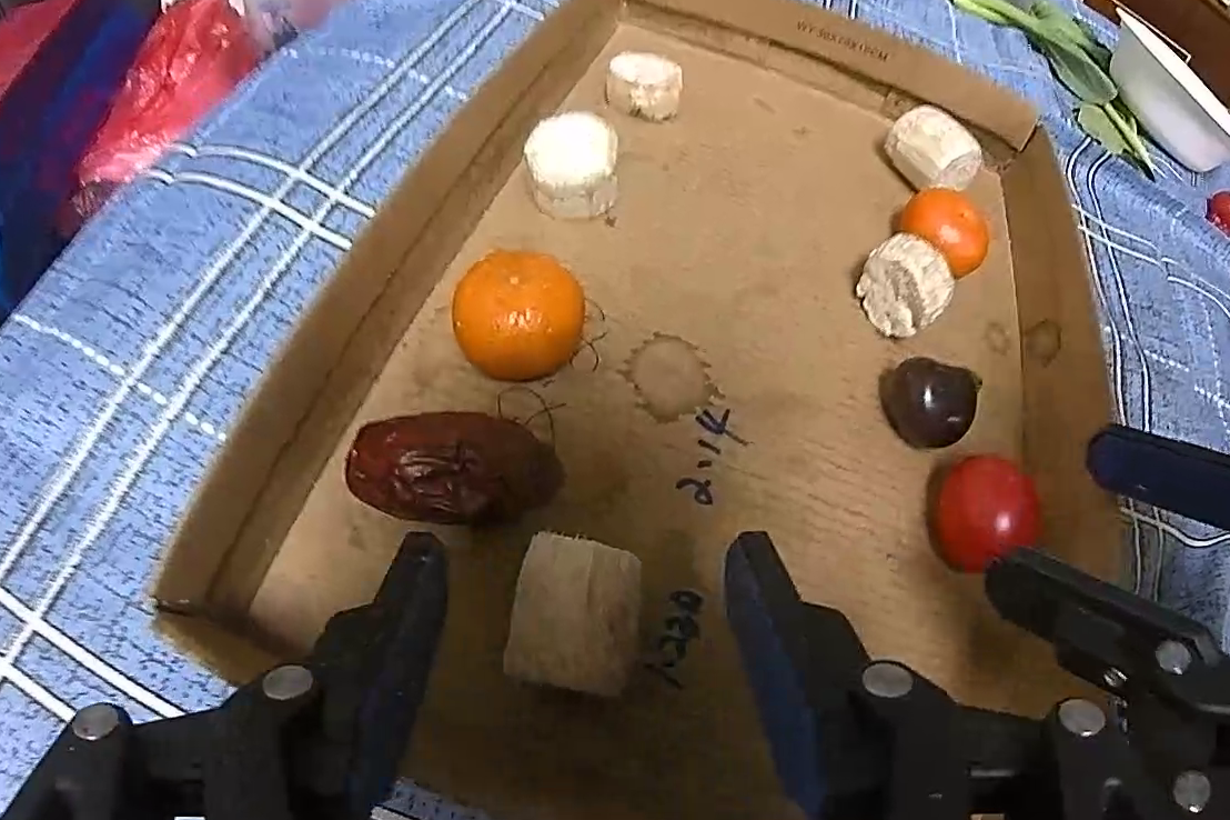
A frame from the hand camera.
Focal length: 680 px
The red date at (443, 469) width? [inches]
Best guess: 1.0 in.
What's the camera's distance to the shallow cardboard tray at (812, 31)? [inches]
Roughly 10.3 in from the viewpoint.
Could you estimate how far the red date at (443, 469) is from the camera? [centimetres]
Close to 14.0 cm.
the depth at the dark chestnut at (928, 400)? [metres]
Its depth is about 0.171 m.
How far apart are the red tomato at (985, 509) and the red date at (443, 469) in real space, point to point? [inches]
About 5.2 in, straight-line.
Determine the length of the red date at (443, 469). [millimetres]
About 51 mm, I think.
